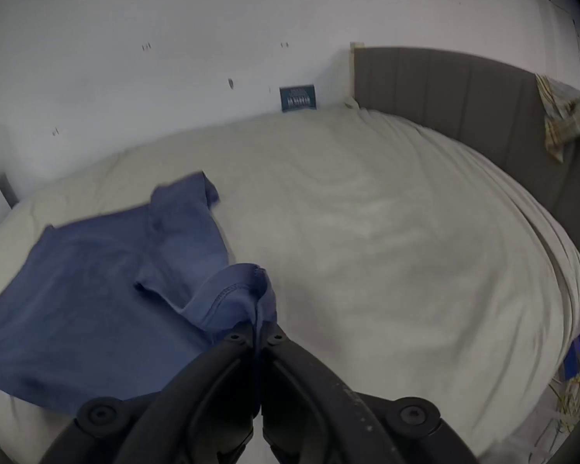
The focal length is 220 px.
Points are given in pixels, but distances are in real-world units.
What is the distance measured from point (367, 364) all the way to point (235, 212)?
0.29m

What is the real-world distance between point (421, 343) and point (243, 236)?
26.4 cm

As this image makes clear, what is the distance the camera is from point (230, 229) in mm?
322

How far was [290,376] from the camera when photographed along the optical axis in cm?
6.6

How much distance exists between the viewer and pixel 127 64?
58.9 centimetres

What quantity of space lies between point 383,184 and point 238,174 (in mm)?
293

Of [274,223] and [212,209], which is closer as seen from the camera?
[274,223]

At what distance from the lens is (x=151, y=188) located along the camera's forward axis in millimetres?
440

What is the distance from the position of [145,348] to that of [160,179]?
16.69 inches

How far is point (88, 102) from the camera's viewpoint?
23.90 inches

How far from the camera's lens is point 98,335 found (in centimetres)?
17.7

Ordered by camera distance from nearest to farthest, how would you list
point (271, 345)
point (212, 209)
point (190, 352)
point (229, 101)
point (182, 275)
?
1. point (271, 345)
2. point (190, 352)
3. point (182, 275)
4. point (212, 209)
5. point (229, 101)

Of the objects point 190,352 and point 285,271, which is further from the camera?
point 285,271

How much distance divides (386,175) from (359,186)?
7.7cm

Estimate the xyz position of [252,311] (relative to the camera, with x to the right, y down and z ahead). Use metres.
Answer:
(-0.020, 0.044, 0.113)

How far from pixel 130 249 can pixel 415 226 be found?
0.44m

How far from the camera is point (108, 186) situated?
486mm

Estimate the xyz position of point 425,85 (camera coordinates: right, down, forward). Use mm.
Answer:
(435, -437, 499)

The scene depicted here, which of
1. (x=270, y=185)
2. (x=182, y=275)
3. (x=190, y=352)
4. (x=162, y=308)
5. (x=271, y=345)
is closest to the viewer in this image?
(x=271, y=345)

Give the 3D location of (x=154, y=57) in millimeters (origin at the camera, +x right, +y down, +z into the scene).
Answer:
(-558, -767, 622)

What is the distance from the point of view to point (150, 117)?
0.79 meters

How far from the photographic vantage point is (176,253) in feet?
0.86

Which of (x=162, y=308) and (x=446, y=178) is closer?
(x=162, y=308)
